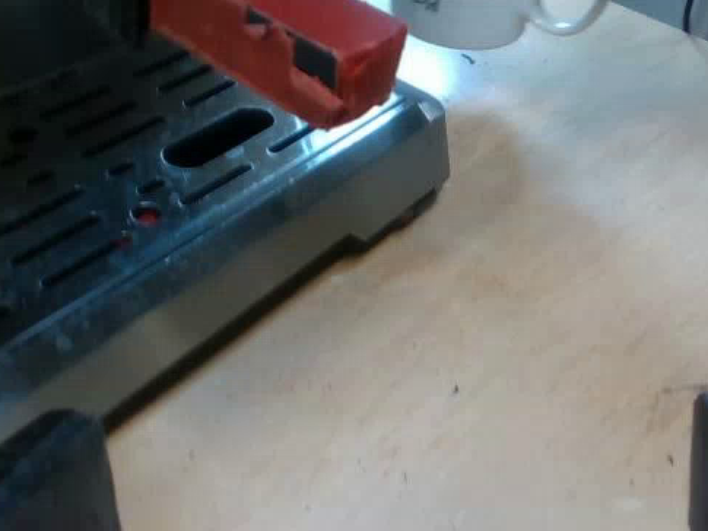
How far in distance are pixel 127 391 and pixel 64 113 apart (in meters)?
0.134

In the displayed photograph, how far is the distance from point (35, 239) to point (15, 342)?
0.049 m

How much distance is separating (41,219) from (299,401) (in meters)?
0.116

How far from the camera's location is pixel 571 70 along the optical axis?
0.573 m

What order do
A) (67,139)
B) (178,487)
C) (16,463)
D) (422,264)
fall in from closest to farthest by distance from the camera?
1. (16,463)
2. (178,487)
3. (67,139)
4. (422,264)

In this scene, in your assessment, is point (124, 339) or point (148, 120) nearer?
point (124, 339)

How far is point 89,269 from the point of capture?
30.5 centimetres

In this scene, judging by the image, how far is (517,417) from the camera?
13.73 inches

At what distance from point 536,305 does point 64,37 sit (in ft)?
0.777

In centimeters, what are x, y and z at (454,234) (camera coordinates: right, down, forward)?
(4.9, -1.5, 43.2)

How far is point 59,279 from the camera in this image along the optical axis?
30.1cm

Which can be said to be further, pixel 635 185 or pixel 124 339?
pixel 635 185

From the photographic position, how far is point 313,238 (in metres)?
0.367

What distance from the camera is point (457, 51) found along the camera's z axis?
573 millimetres

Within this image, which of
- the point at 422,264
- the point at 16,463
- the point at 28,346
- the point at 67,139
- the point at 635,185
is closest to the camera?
the point at 16,463

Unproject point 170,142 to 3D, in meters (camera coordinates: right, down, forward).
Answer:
(-0.076, -0.051, 0.369)

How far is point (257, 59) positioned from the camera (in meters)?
0.155

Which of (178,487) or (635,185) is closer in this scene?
(178,487)

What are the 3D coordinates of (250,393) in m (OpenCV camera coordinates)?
(-0.040, 0.050, 0.344)

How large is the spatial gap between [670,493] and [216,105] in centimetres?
24.4

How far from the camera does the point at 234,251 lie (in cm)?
33.1

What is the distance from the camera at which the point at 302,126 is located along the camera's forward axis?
38.6 cm

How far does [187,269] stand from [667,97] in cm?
37.2
